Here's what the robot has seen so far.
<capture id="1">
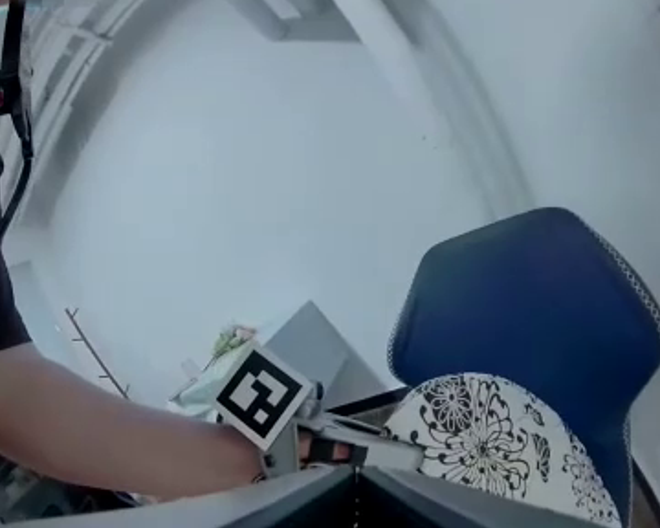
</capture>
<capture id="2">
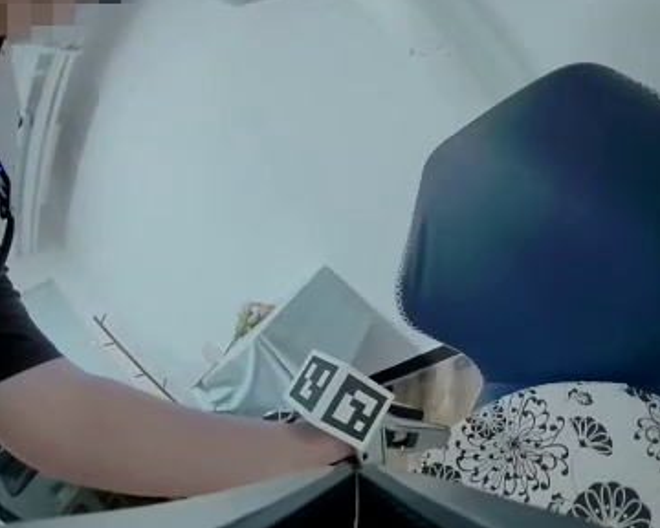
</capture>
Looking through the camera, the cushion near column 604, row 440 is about 0.18 metres away.
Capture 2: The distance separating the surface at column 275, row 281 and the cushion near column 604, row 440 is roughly 1.50 metres.
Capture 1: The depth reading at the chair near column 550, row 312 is 0.34 metres.
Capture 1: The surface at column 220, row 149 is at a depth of 1.50 metres.
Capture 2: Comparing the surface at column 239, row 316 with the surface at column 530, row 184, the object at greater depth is the surface at column 239, row 316.
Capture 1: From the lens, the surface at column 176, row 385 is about 1.98 metres away.
